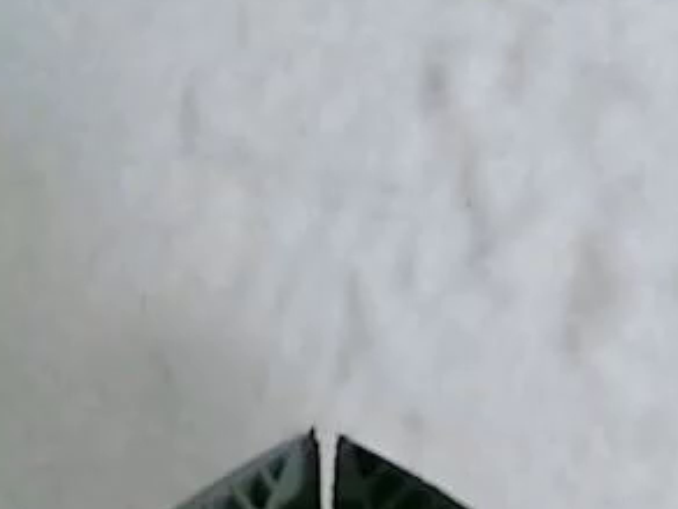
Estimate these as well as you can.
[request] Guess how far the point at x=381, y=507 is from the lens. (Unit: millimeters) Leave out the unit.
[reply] 115
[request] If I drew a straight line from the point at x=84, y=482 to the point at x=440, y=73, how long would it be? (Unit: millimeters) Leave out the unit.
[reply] 103
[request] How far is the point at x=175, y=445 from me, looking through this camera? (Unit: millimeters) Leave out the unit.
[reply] 194
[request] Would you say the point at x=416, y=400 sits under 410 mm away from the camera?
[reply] yes
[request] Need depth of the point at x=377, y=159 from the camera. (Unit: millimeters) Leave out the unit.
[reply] 204
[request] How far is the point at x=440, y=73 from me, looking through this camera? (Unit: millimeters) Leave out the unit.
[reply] 207
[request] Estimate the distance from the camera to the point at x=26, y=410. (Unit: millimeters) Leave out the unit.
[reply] 202
